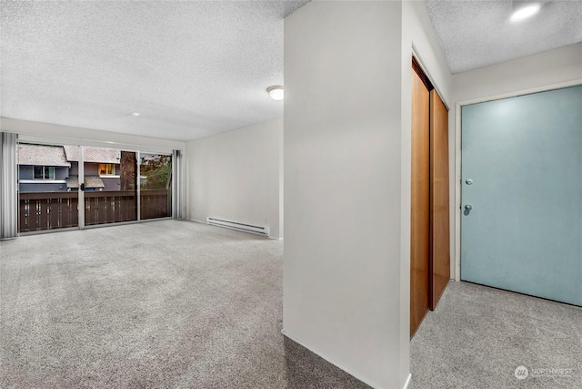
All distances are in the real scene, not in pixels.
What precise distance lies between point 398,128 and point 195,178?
710 centimetres

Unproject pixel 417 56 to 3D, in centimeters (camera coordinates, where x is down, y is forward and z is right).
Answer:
(-91, 164, 83)

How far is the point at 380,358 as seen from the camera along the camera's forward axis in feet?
4.59

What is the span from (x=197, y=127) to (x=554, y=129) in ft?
19.6

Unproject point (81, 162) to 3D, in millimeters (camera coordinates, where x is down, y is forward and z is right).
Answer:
(-764, 5992, -5034)

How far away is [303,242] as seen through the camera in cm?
179

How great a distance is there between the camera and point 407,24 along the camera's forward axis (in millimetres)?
1394

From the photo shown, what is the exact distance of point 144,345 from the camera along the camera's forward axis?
5.81ft

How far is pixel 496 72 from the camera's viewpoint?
2666 millimetres

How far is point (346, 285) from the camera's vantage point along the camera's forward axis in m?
1.54

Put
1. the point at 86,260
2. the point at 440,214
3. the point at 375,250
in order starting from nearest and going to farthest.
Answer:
1. the point at 375,250
2. the point at 440,214
3. the point at 86,260

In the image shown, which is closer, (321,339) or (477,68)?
(321,339)

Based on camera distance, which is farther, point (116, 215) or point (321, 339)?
point (116, 215)

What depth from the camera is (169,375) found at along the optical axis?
149cm

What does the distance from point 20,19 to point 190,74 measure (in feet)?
4.57

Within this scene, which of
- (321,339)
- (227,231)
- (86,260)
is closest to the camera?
(321,339)

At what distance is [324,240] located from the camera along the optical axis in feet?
5.44

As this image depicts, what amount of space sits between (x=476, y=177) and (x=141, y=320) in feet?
11.9

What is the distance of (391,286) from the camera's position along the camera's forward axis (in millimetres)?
1354

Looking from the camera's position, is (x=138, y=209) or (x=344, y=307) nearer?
(x=344, y=307)

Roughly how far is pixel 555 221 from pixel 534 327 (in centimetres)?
109

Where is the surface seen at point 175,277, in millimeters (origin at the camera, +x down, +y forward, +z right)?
(1011, 3049, -1406)

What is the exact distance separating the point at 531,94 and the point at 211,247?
4.73 m
